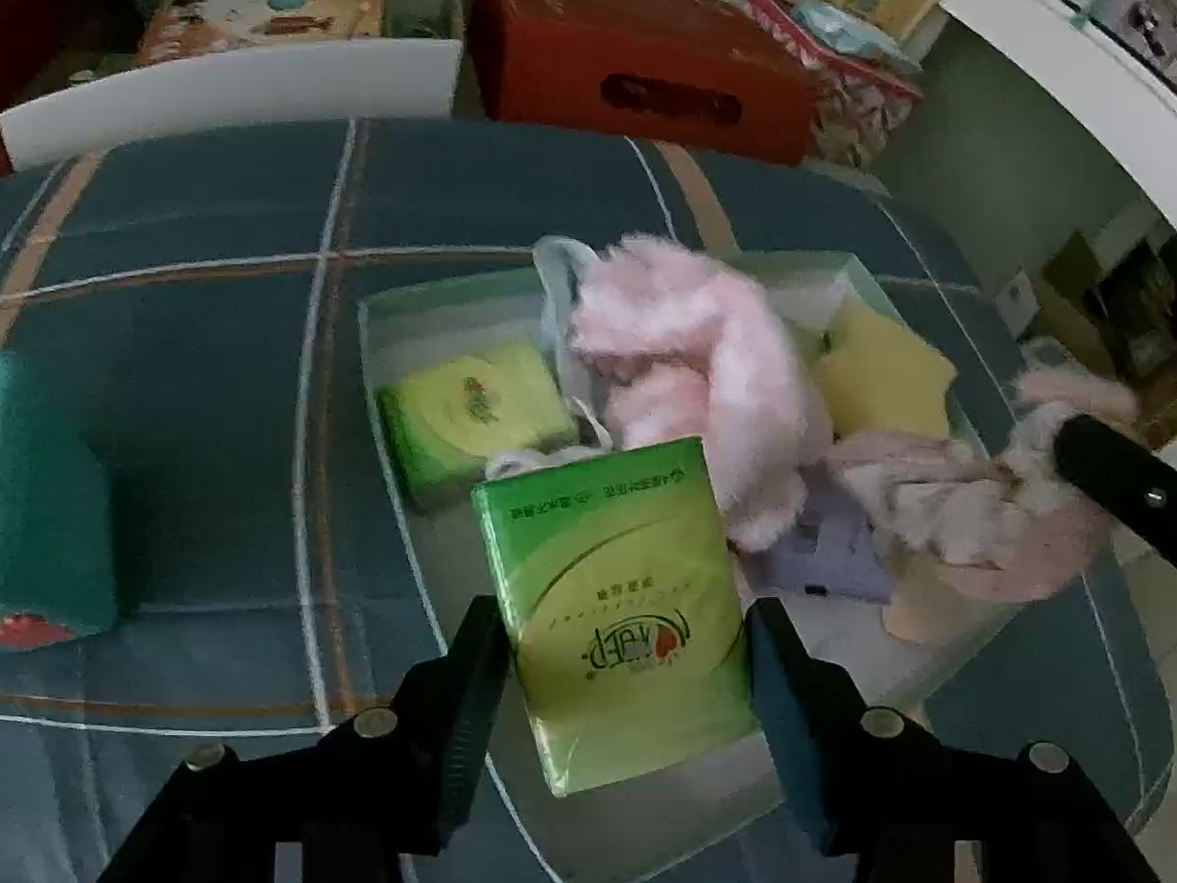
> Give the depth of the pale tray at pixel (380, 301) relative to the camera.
~22.0 cm
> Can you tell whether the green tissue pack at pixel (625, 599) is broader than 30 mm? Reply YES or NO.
YES
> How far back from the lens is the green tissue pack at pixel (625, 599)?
~10.7 cm
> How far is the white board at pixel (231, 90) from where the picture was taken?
~29.6 cm
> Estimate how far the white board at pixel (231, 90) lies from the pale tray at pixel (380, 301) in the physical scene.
~28.7 cm
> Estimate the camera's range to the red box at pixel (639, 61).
~44.0 cm
